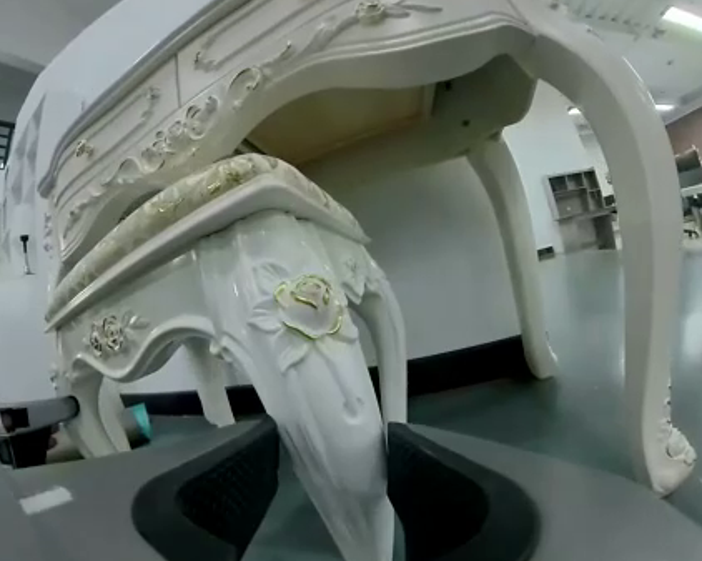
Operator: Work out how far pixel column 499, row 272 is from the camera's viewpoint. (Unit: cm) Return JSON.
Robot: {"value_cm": 55}
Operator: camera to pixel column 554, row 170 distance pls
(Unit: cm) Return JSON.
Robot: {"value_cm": 260}
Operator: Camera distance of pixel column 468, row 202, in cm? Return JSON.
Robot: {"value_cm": 55}
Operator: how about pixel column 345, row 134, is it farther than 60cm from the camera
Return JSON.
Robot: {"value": false}
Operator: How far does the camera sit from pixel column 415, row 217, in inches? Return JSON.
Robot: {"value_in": 23}
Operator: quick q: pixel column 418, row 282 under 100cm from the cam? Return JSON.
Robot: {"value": true}
